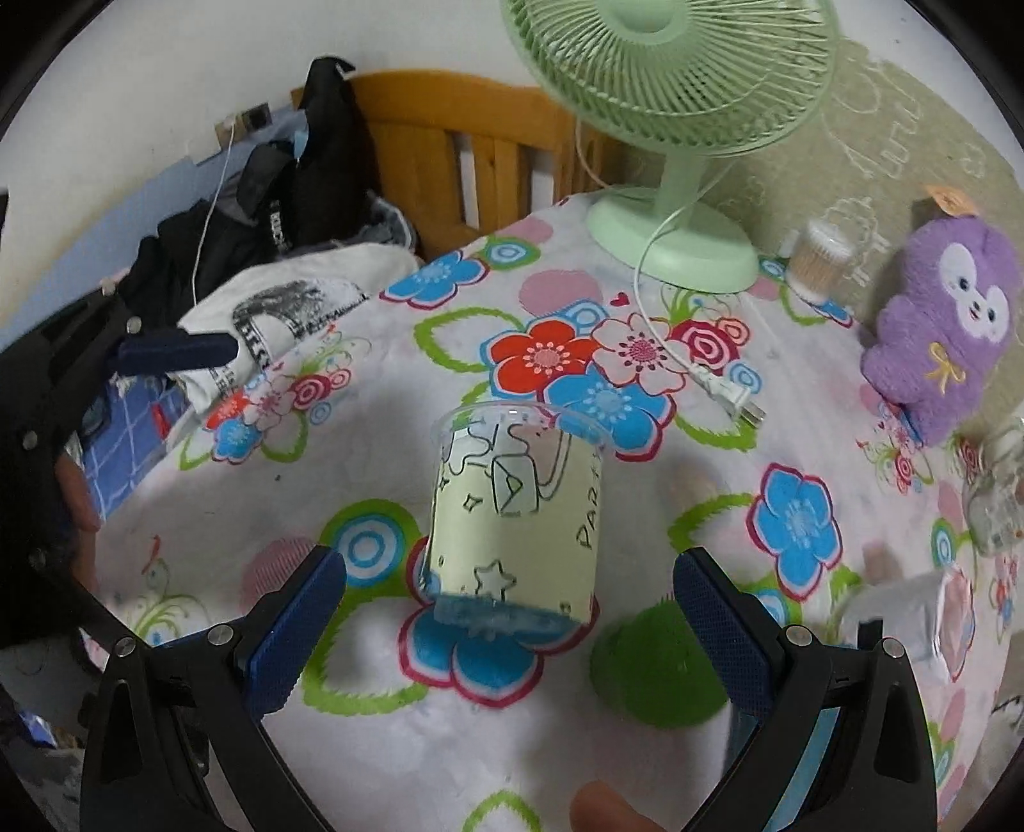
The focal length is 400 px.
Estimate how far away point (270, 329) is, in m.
0.374
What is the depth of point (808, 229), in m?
0.249
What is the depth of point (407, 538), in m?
0.181
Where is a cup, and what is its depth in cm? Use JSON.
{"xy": [515, 512], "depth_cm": 12.0}
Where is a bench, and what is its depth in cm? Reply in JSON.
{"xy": [397, 723], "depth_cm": 13.5}
